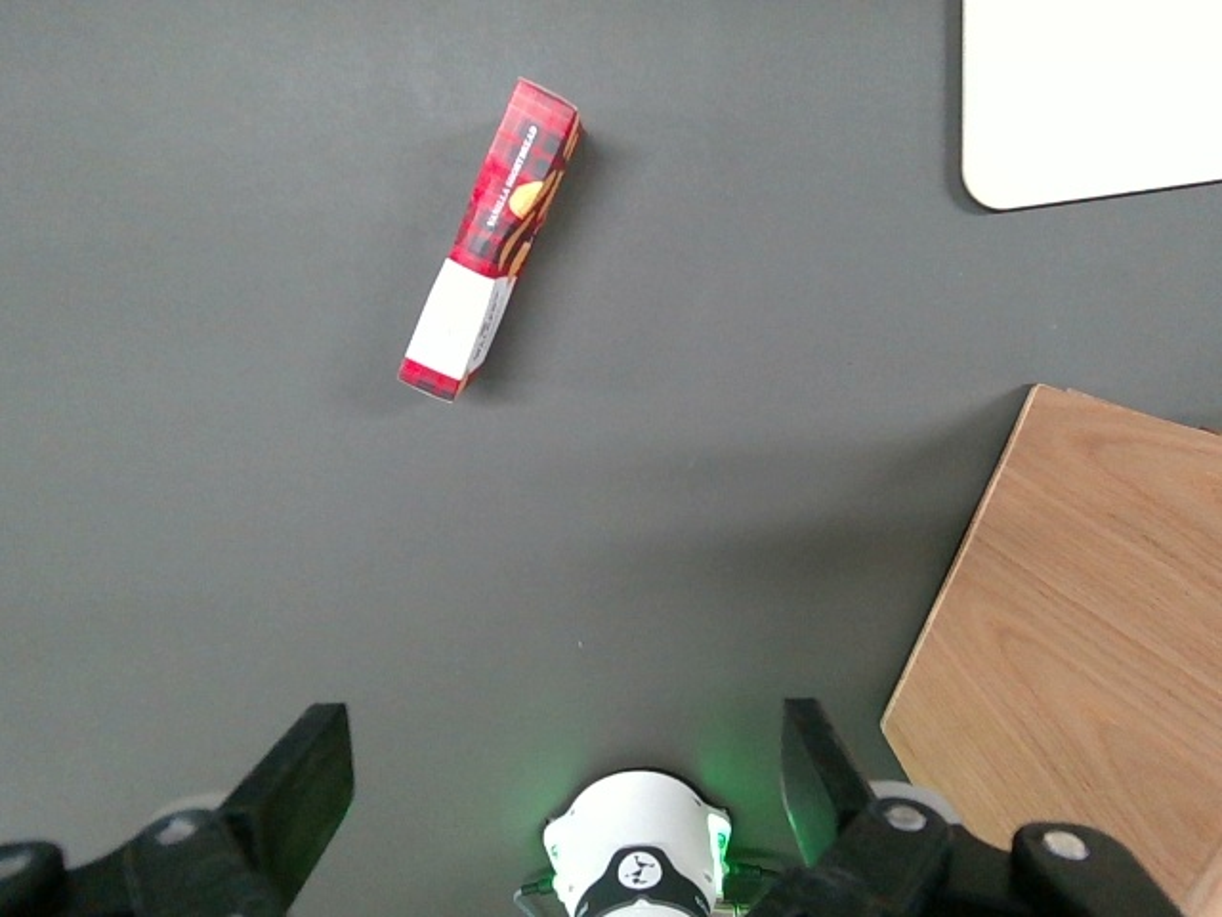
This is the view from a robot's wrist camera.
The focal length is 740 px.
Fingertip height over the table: 46 centimetres
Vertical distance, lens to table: 60 centimetres
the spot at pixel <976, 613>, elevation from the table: 7 centimetres
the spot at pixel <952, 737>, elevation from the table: 11 centimetres
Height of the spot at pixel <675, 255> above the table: 0 centimetres
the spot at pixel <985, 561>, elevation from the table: 5 centimetres
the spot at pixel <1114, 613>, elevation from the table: 19 centimetres
